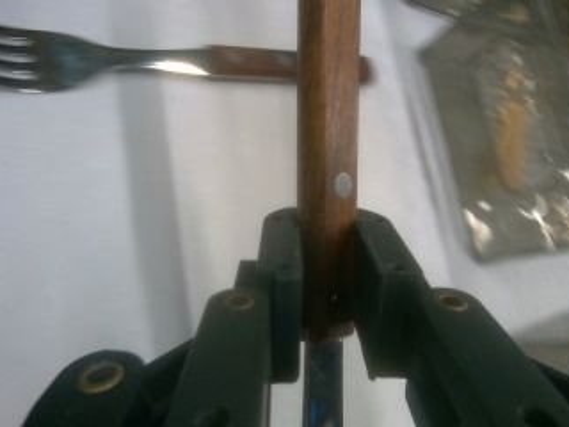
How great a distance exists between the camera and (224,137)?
17.0 centimetres

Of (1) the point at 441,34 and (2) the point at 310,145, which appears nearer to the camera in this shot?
(2) the point at 310,145

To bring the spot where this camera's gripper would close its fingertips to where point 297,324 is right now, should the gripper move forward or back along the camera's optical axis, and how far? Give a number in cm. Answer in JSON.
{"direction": "back", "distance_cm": 3.6}

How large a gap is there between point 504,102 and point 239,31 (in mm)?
148

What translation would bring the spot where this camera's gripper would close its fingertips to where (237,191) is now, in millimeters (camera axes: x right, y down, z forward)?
(-30, -18, 55)

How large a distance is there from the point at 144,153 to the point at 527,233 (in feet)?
0.639

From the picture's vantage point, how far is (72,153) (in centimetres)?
13.8

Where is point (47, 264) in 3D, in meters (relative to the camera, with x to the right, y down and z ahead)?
(-0.078, 0.017, 0.126)

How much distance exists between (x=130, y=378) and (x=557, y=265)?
0.318 meters

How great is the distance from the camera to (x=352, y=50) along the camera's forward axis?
0.088 metres

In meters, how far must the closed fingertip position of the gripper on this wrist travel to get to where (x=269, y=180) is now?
0.070

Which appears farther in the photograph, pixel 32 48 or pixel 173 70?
pixel 173 70

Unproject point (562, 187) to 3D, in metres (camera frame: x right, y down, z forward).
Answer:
(0.137, -0.013, 0.188)

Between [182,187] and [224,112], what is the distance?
4.2 centimetres

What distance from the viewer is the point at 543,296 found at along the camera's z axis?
0.263 meters

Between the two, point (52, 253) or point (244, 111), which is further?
point (244, 111)

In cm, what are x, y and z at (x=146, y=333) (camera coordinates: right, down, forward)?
(-4.9, 4.2, 13.6)

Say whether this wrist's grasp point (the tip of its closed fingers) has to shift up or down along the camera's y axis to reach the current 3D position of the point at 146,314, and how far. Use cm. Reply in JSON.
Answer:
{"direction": "down", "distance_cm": 2.7}

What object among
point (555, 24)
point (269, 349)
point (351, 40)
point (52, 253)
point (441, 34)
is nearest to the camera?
point (269, 349)

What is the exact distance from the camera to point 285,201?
0.178m

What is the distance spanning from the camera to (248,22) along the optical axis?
0.193 m

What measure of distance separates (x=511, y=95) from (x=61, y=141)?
0.218 metres

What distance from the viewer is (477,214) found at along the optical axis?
0.229m

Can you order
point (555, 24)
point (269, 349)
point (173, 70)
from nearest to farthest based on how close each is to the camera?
point (269, 349), point (173, 70), point (555, 24)

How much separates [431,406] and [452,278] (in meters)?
0.172

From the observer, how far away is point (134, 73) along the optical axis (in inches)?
6.17

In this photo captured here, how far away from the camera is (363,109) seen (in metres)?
0.219
